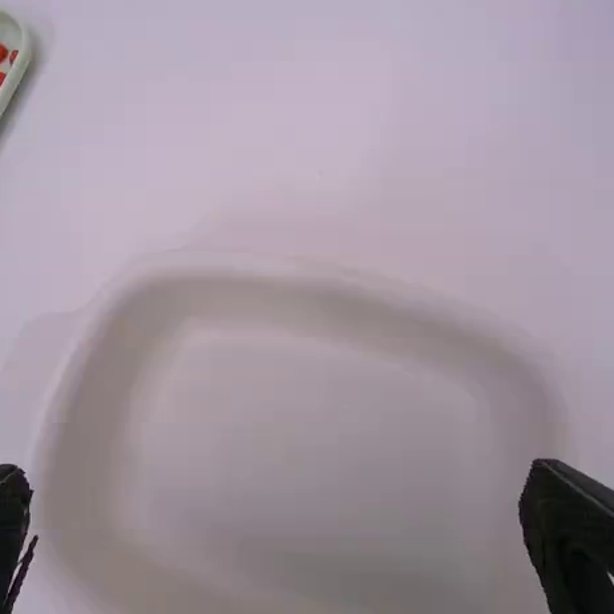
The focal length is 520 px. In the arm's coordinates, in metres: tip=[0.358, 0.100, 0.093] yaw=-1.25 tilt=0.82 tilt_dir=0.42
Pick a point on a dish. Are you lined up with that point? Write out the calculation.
Dish: pixel (301, 429)
Spot straight below the gripper: (313, 496)
Offset right in the picture ≈ -0.004 m
Offset up in the picture ≈ 0.027 m
Picture right, in the arm's axes = (cos(yaw), sin(yaw)) = (cos(-1.25), sin(-1.25)) = (0.315, -0.949)
Picture up, in the arm's axes = (-sin(yaw), cos(yaw)) = (0.949, 0.315)
Move = offset right · picture right + offset up · picture up = -0.004 · (0.315, -0.949) + 0.027 · (0.949, 0.315) = (0.024, 0.012) m
Goal = tip + move = (0.358, 0.100) + (0.024, 0.012) = (0.382, 0.112) m
Length of the move = √(0.024² + 0.012²) = 0.027 m
Lined up (within 0.02 m)? 0.027 ≥ 0.02, so no
